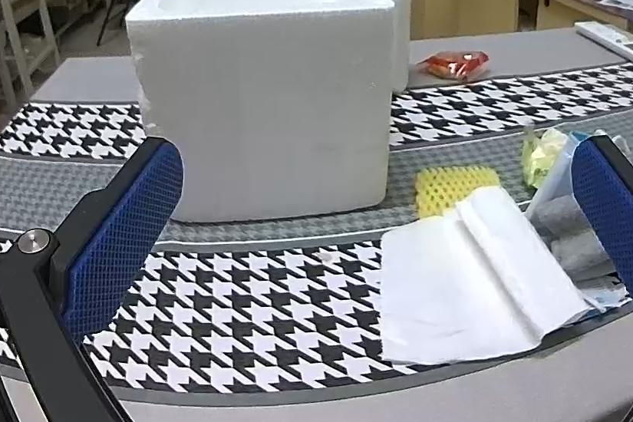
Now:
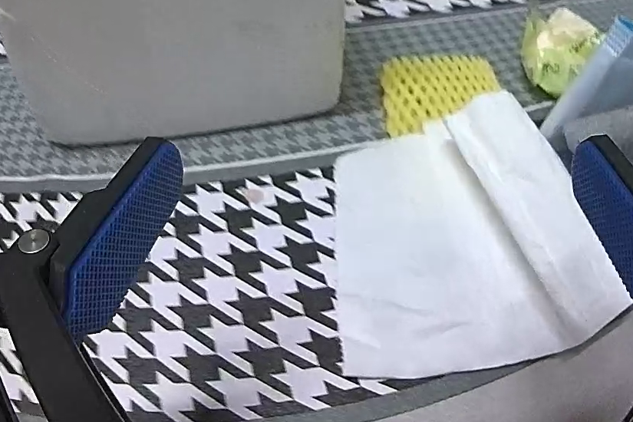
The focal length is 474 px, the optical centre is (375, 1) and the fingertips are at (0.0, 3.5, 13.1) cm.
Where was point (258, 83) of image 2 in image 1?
[329, 184]
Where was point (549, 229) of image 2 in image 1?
[522, 270]
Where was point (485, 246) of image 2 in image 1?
[481, 284]
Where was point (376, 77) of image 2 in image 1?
[412, 183]
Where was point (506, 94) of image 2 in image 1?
[501, 190]
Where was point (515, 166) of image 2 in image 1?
[499, 232]
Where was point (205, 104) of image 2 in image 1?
[286, 199]
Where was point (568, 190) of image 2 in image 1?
[536, 243]
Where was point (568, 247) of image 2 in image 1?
[533, 280]
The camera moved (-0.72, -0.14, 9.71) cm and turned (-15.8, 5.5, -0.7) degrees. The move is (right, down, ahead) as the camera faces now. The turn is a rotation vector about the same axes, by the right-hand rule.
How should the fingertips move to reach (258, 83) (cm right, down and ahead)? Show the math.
Same point in image 1: (329, 184)
Lens distortion: too large to triangulate
Depth by eye ≈ 19.1 cm
Right of the camera = (x - centre x) × depth / focal length = (258 - 375) × 19.1 / 474 = -4.7 cm
Down from the camera = (y - centre y) × depth / focal length = (83 - 1) × 19.1 / 474 = 3.3 cm
Offset = (right, down, depth) - fingertips = (-4.7, 3.3, 19.1) - (0.0, 3.5, 13.1) = (-4.7, -0.2, 6.0) cm
Would closing now pinch that exact spot? no
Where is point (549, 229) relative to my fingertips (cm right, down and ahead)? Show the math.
Same point in image 1: (522, 270)
Lens distortion: too large to triangulate
Depth by eye ≈ 13.3 cm
Right of the camera ≈ 5.6 cm
Down from the camera ≈ 7.3 cm
Offset = (right, down, depth) - fingertips = (5.6, 7.3, 13.3) - (0.0, 3.5, 13.1) = (5.6, 3.8, 0.2) cm
Would closing now pinch that exact spot? no
